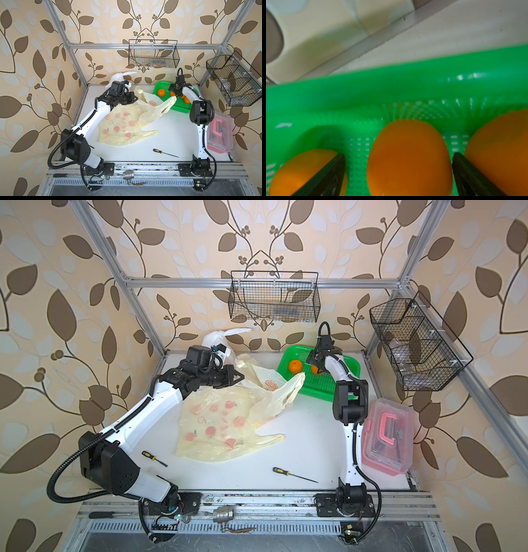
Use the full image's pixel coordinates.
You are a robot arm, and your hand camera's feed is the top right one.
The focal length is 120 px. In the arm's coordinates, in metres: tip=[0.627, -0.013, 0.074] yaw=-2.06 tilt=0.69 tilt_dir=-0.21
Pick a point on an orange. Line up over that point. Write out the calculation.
Orange: pixel (408, 165)
Where the gripper would land: (397, 160)
Error right in the picture: about 0.009 m
Error up in the picture: about -0.001 m
Picture right, in the arm's axes = (cos(yaw), sin(yaw)) = (cos(-2.06), sin(-2.06)) = (-0.470, -0.883)
Picture up, in the arm's axes = (-sin(yaw), cos(yaw)) = (0.883, -0.470)
Move = error right * picture right + error up * picture up = 0.009 * (-0.470, -0.883) + (-0.001) * (0.883, -0.470) = (-0.005, -0.007) m
Target = tip + move = (0.627, -0.013) + (-0.005, -0.007) = (0.622, -0.020) m
Length of the move = sqrt((-0.005)^2 + (-0.007)^2) = 0.009 m
Lined up before moving (within 0.02 m)? 0.009 < 0.02, so yes
